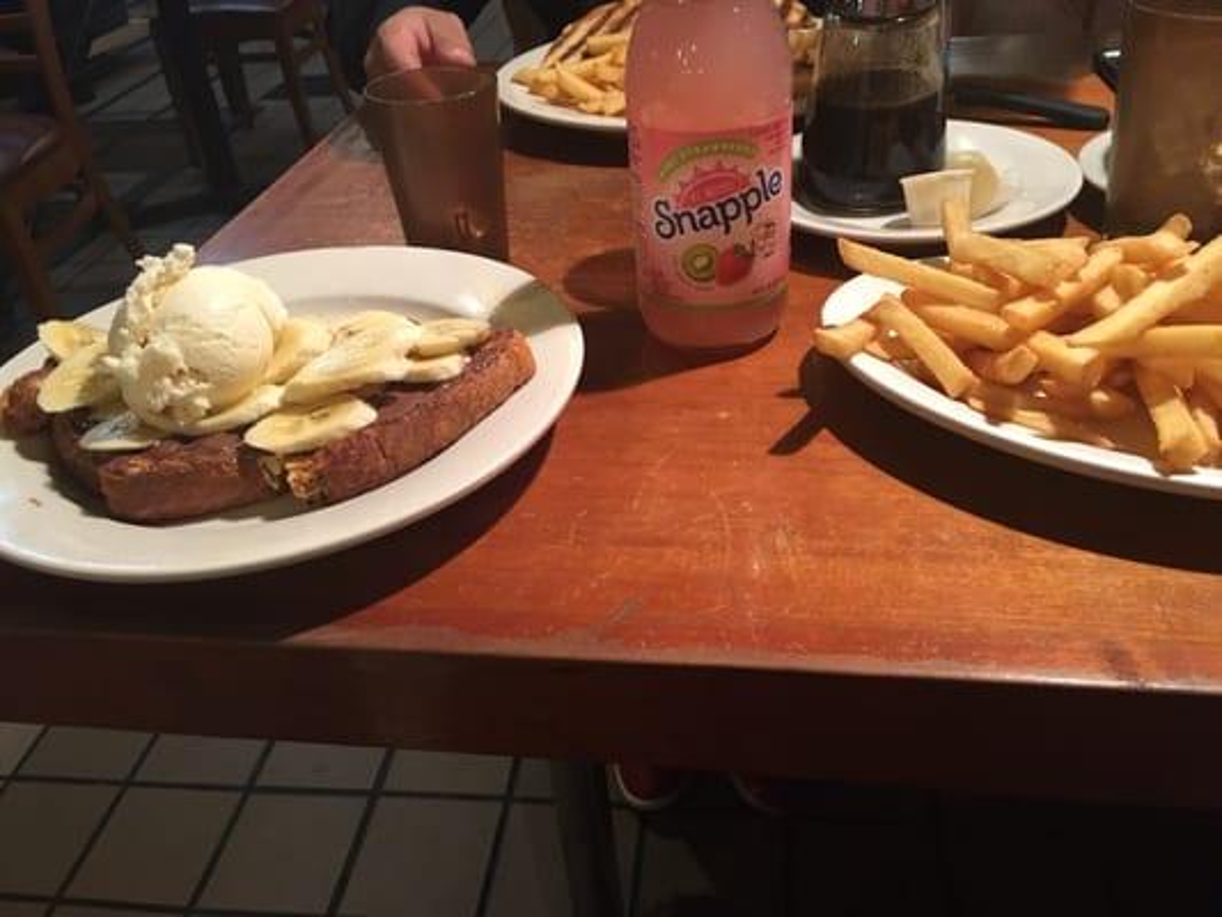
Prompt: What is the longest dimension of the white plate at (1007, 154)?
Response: about 15.7 centimetres

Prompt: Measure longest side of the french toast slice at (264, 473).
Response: about 20.8 centimetres

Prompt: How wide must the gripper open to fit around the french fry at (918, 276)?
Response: about 1.0 centimetres

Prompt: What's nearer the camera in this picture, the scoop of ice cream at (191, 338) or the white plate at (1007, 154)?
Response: the scoop of ice cream

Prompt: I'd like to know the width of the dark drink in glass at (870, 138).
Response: about 8.6 centimetres

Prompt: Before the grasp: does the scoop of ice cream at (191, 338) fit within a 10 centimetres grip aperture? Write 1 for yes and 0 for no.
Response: 1

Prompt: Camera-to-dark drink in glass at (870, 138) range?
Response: about 92.3 centimetres

